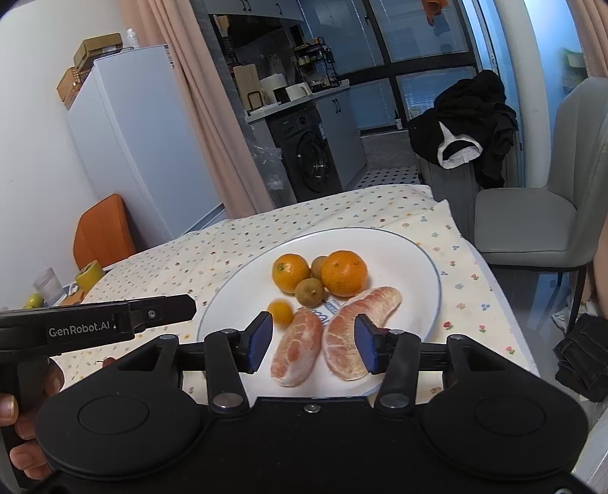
Q: Please report the distance between the lens and the orange chair @ (x=101, y=232).
A: around 105.5 cm
Q: Range to the grey chair @ (x=532, y=228)?
A: around 68.0 cm
Q: How far is the small kumquat @ (x=280, y=312) from me, looking through this camera?
A: around 24.4 cm
Q: How much farther from the camera is the yellow cup @ (x=89, y=274) than the white plate @ (x=414, y=262)?
A: around 29.4 cm
Q: Is the spot at pixel (x=409, y=374) more remote from the camera than the spot at pixel (x=107, y=286)?
A: no
Q: How far is the spot at pixel (x=518, y=204) beyond the spot at pixel (x=439, y=242) as seen from the camera?
A: around 50.9 cm
Q: Which one is closer to the lens, the spot at pixel (x=189, y=120) or the spot at pixel (x=263, y=284), in this image?
A: the spot at pixel (x=263, y=284)
